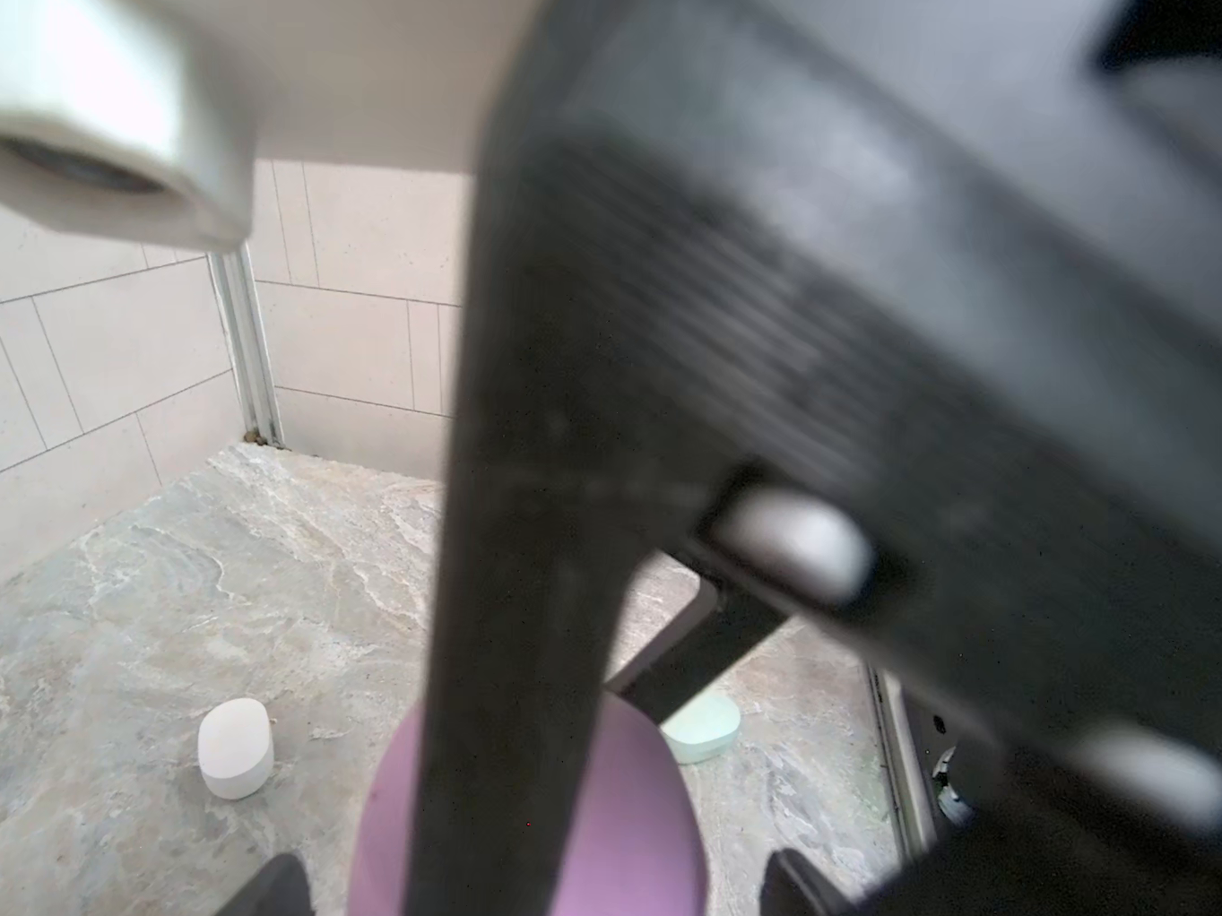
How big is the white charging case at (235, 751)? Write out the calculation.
Actual size ≈ 6.0 cm
Edges: (229, 700), (241, 798)
Size in the image = √((241 - 229)² + (798 - 700)²) = 99 px
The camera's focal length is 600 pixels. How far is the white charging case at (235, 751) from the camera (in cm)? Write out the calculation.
Depth = focal length · actual size / size in the image = 600 · 6.0 / 99 = 36.4 cm
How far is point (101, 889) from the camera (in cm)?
32.5
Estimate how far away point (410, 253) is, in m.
0.645
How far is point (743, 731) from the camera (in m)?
0.426
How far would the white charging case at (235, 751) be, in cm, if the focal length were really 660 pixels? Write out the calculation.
Depth = focal length · actual size / size in the image = 660 · 6.0 / 99 = 40.0 cm
